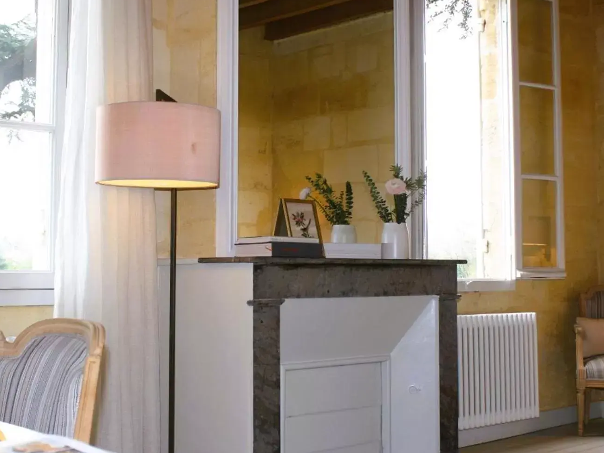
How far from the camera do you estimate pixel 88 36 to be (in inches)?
123

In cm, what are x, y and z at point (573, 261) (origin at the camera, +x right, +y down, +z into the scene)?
(180, 23, 547)

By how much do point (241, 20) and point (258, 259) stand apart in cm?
110

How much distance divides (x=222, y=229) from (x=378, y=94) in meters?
1.12

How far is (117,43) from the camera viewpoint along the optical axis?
3.11 meters

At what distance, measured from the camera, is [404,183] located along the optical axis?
3.73 metres

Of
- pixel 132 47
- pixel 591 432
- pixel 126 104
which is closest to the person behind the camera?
pixel 126 104

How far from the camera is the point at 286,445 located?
3231 millimetres

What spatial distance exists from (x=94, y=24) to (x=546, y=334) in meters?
3.46

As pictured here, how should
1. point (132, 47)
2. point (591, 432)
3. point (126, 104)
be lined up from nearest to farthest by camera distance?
point (126, 104) < point (132, 47) < point (591, 432)

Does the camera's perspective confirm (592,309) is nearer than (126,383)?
No

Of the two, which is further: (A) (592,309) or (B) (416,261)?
(A) (592,309)

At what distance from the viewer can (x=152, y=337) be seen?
3146mm

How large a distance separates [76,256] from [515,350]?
2.84 m

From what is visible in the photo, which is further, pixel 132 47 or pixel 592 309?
pixel 592 309

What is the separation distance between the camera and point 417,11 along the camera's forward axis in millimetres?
4262

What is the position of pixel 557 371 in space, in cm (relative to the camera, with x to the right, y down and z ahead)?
(163, 93, 527)

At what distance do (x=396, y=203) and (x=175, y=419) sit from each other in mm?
1369

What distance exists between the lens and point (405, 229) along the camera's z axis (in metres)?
3.75

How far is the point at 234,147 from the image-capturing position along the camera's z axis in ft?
11.0

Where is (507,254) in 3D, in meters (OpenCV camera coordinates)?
(1.23, 0.17, 4.94)

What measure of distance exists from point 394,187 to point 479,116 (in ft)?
5.39

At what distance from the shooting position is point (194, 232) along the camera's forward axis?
3.37 metres
